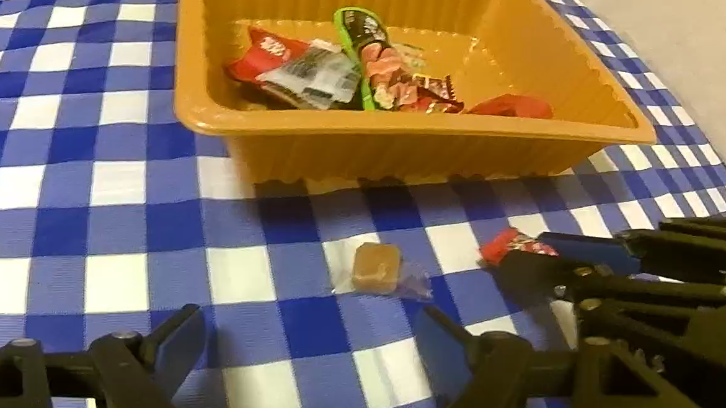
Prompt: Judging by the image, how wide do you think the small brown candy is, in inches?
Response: 0.8 in

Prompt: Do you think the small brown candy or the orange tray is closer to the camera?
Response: the small brown candy

